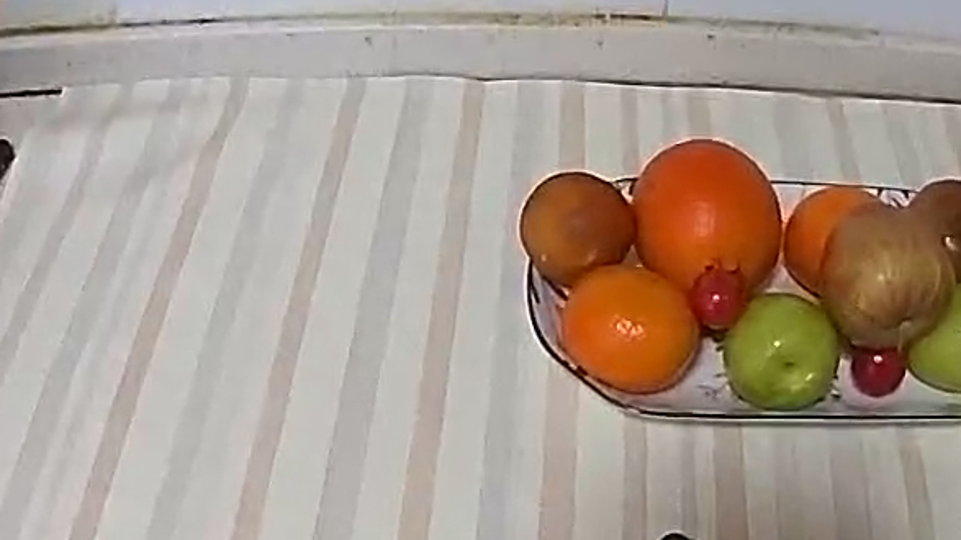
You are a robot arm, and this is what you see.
Prompt: right or left: where does the smaller orange at (624, 324) have to go to get to the apple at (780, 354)?
1) right 2) left
Response: 1

Prompt: Suppose the fingers open to 0.1 m. Is the smaller orange at (624, 324) too wide to slip between them?
1) No 2) Yes
Response: 1

Prompt: Assuming the camera doesn't move, which way should the patterned oval plate at (706, 391) be pushed sideways so it sits in the horizontal centre of the image?
1) right 2) left
Response: 2

